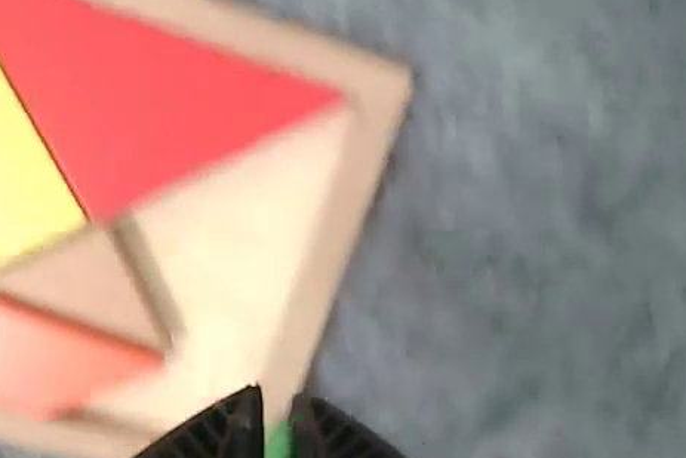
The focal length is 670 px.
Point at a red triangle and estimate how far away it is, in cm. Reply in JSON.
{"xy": [137, 105], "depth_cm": 16.2}
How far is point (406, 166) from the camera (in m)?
0.177
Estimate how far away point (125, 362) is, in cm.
17.8
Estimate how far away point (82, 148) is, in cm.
16.4
